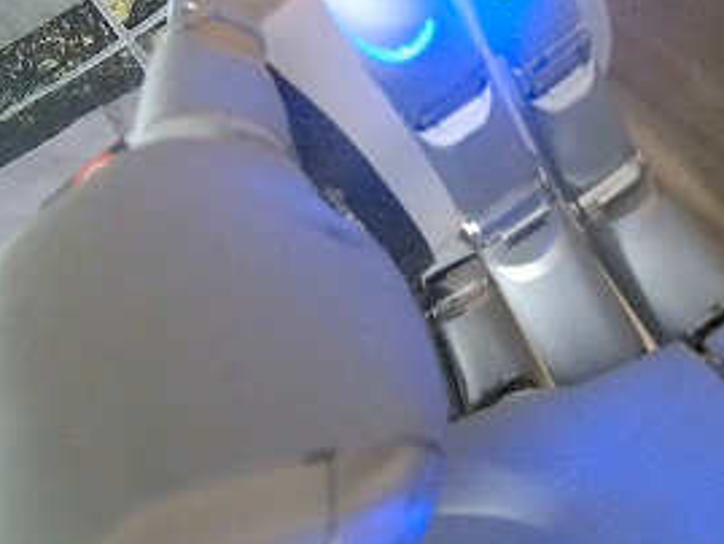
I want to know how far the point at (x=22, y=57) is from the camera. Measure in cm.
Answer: It's roughly 96.5 cm from the lens.
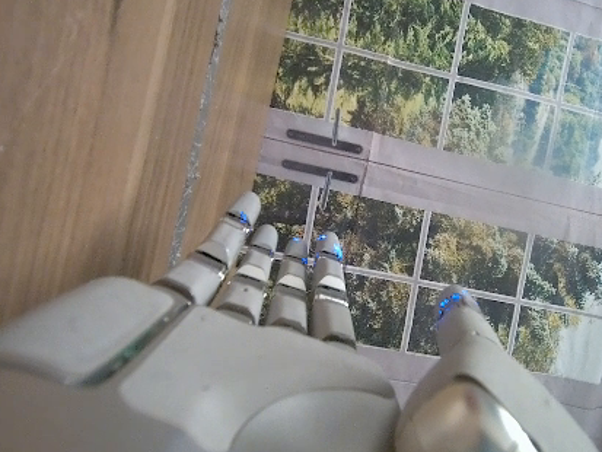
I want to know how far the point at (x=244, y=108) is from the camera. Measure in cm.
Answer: It's roughly 41.0 cm from the lens.
